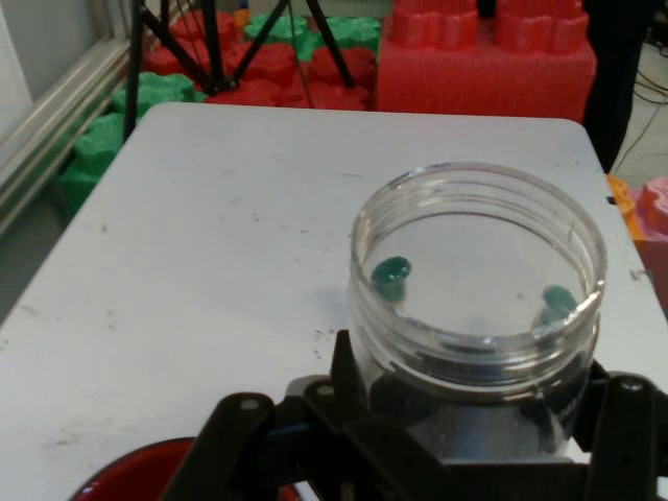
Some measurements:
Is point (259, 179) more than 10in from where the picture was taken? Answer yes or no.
Yes
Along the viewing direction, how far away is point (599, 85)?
45.5in
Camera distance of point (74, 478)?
18.0in
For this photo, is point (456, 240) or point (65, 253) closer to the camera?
Point (456, 240)
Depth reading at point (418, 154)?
31.1in
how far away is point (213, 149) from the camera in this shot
31.7in
